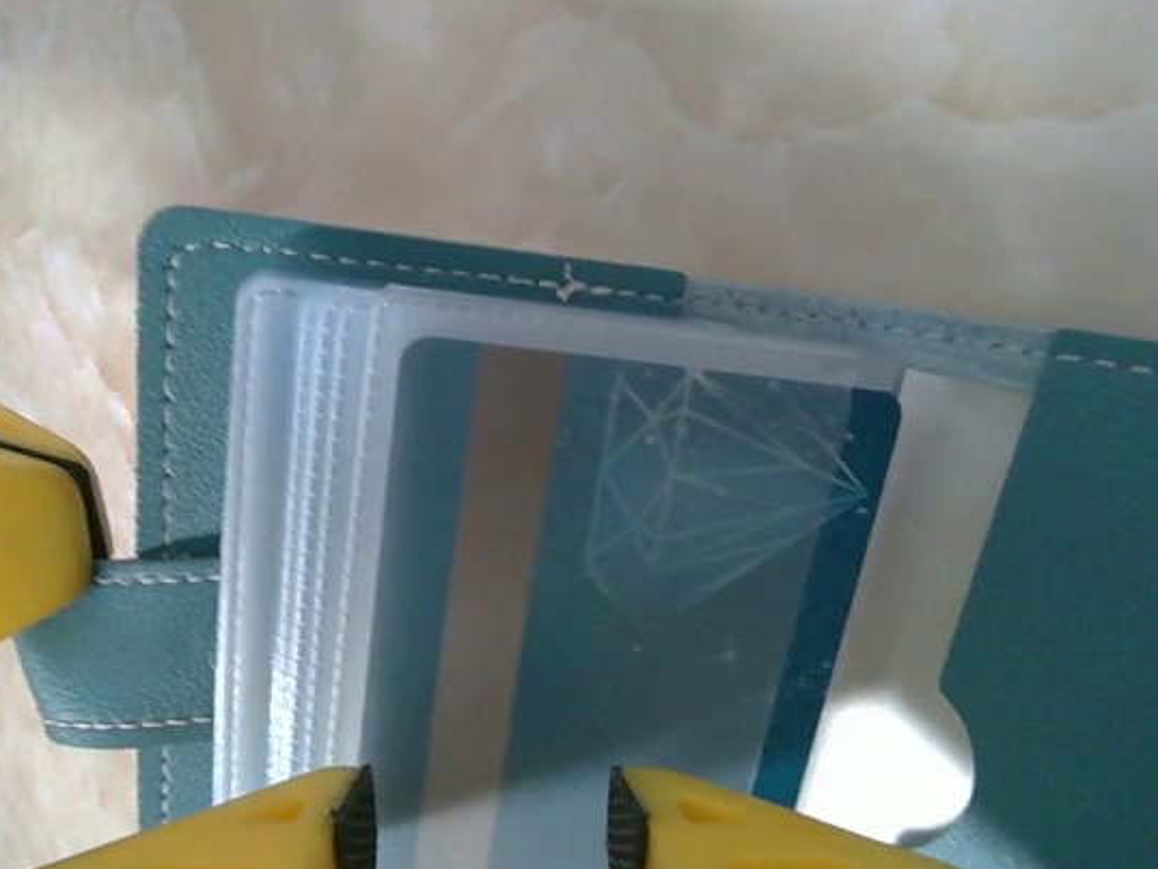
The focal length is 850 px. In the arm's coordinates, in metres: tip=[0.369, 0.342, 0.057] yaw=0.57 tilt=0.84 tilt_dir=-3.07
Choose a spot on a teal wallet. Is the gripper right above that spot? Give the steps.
Teal wallet: at (1059, 682)
Spot straight below the gripper: (532, 789)
Offset right in the picture ~ 0.046 m
Offset up in the picture ~ 0.016 m
Picture right, in the arm's axes = (cos(yaw), sin(yaw)) = (cos(0.57), sin(0.57)) = (0.842, 0.540)
Picture up, in the arm's axes = (-sin(yaw), cos(yaw)) = (-0.540, 0.842)
Move = offset right * picture right + offset up * picture up = 0.046 * (0.842, 0.540) + 0.016 * (-0.540, 0.842) = (0.030, 0.038) m
Target = tip + move = (0.369, 0.342) + (0.030, 0.038) = (0.399, 0.380) m
Distance to move = sqrt(0.030**2 + 0.038**2) = 0.048 m
Lined up (within 0.02 m)? 0.048 >= 0.02, so no
